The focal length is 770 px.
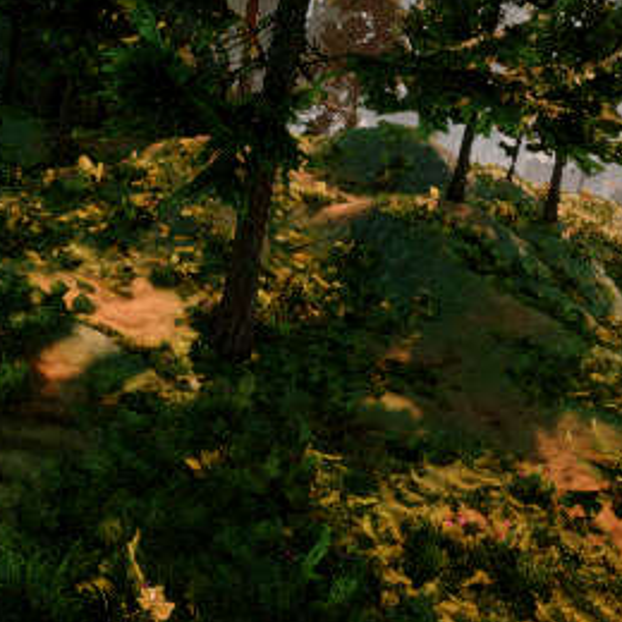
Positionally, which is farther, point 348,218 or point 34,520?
point 348,218

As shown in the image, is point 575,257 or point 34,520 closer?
point 34,520

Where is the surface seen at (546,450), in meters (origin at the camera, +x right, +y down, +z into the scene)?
(2.53, 1.43, 8.64)

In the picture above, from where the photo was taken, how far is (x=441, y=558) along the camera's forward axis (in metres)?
6.22

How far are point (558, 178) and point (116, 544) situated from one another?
43.0ft

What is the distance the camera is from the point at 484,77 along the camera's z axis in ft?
23.3

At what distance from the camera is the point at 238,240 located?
8978mm

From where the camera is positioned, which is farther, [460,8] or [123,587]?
[460,8]

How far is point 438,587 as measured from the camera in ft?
19.9

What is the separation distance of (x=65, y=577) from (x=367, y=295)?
7.79 meters

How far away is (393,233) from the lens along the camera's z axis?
1248 centimetres

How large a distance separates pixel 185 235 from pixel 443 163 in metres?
9.28

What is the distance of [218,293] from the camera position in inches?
442

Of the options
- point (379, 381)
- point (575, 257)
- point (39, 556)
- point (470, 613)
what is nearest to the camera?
point (39, 556)

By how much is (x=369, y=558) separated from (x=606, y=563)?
93.1 inches

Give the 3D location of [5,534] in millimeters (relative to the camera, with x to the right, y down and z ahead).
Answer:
(-1773, 1253, 4623)

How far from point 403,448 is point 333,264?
4.79 m

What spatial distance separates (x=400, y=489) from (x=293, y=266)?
5331 mm

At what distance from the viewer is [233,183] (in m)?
6.07

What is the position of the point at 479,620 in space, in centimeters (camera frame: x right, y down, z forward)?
(119, 214, 588)

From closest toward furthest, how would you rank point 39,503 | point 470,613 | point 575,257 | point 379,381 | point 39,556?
point 39,556 < point 39,503 < point 470,613 < point 379,381 < point 575,257

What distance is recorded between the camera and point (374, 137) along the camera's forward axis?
64.1 ft

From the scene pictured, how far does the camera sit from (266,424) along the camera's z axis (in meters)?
7.23
